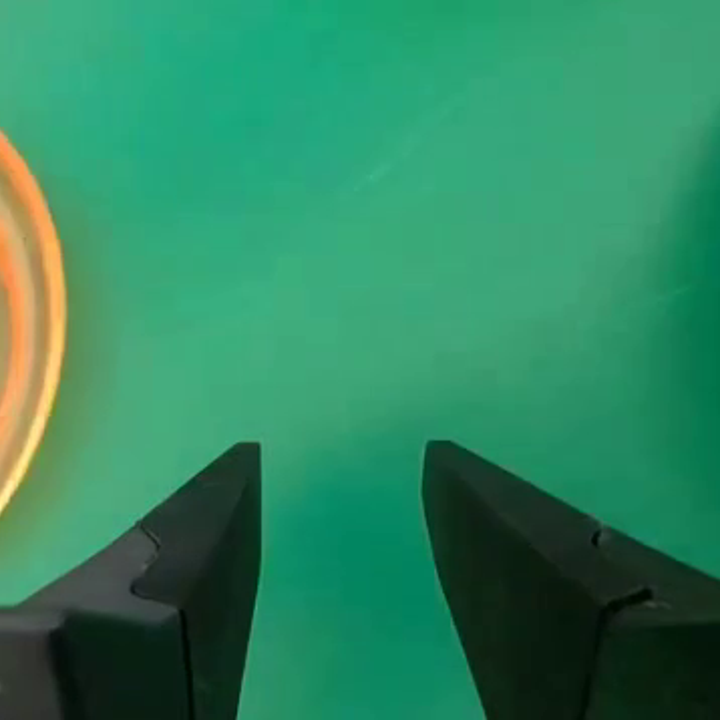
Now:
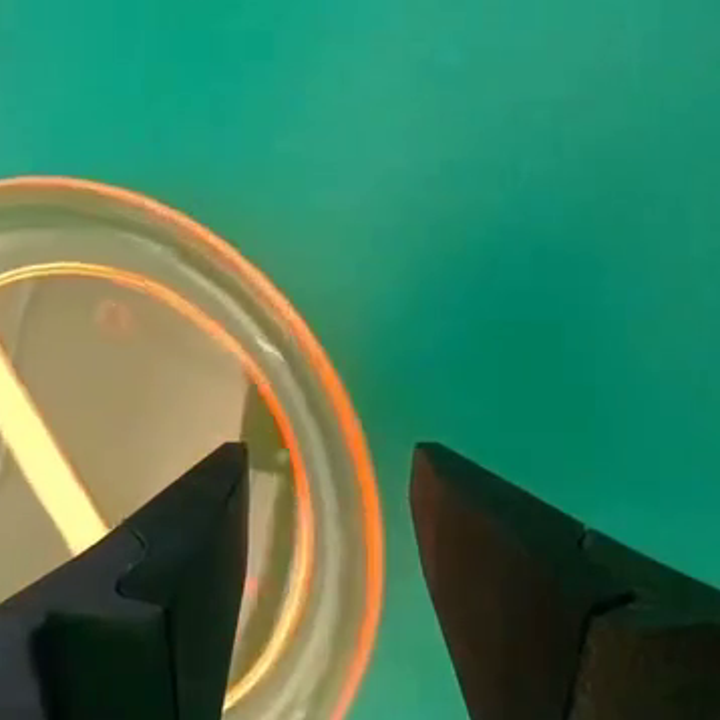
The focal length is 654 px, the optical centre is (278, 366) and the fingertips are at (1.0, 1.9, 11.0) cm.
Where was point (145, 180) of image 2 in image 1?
[24, 132]
